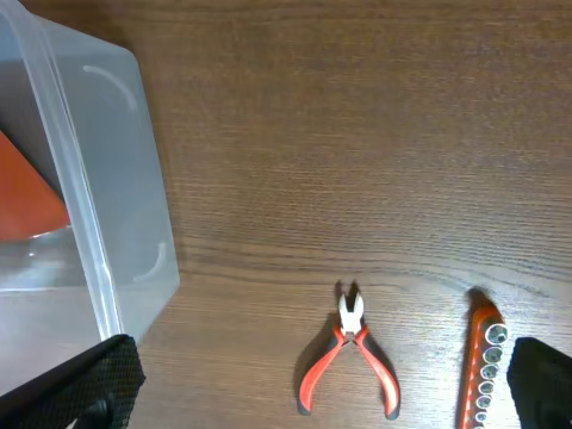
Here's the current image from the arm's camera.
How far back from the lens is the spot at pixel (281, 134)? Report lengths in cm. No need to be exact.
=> The depth is 24 cm.
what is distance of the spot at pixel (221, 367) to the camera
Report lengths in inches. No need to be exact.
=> 12 in.
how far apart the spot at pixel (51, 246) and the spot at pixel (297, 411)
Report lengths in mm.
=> Straight line: 224 mm.
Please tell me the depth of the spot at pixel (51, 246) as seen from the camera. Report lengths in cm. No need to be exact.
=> 30 cm.
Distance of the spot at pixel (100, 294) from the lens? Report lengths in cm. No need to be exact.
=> The depth is 18 cm.
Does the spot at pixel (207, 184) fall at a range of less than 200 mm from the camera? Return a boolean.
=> false
